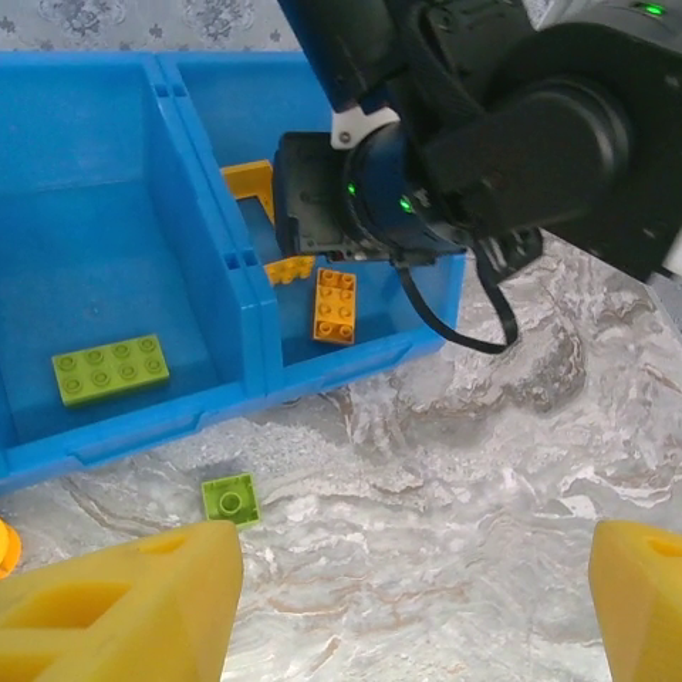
- With left and right reversed by mistake, which of the orange studded brick seen at (336,306) or the lime green flat brick seen at (111,370) would be picked as 'the one on the left'?
a: the lime green flat brick b: the orange studded brick
- b
- Does nudging the lime green flat brick seen at (111,370) on its left side, as the camera sees it, move it closer or farther, relative to the orange studded brick seen at (336,306)?
a: farther b: closer
- b
